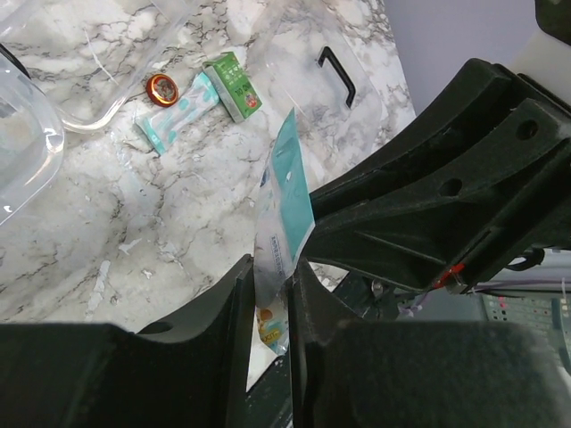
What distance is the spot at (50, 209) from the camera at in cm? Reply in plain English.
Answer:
Estimated at 22.6 centimeters.
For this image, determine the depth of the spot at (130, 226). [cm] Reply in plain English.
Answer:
That's 26.3 centimeters.
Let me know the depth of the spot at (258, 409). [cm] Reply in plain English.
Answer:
Close to 33.6 centimeters.
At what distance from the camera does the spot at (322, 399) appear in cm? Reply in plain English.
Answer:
Looks like 4.3 centimeters.
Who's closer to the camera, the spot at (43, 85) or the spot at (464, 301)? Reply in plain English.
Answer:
That's the spot at (43, 85).
